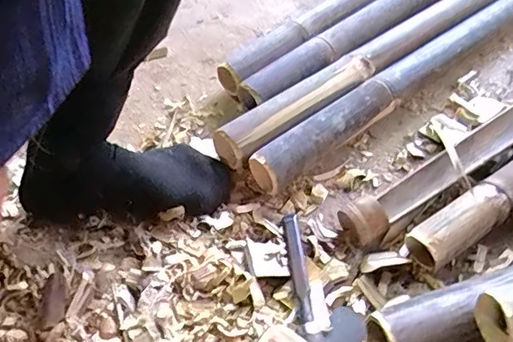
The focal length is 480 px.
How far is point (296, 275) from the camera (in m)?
0.512
